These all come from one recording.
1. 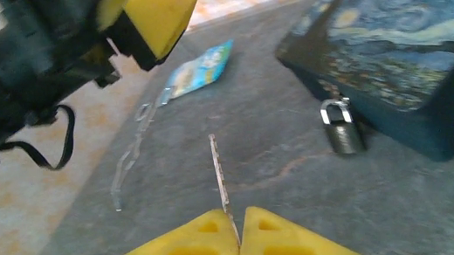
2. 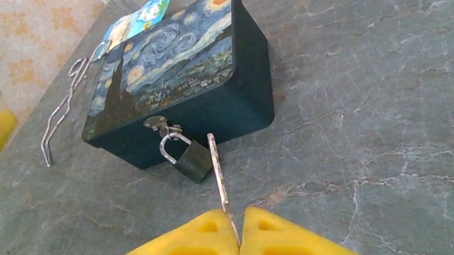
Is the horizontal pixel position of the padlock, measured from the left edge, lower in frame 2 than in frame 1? Yes.
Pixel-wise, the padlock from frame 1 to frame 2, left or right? Left.
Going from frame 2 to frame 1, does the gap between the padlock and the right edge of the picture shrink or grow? Shrink.
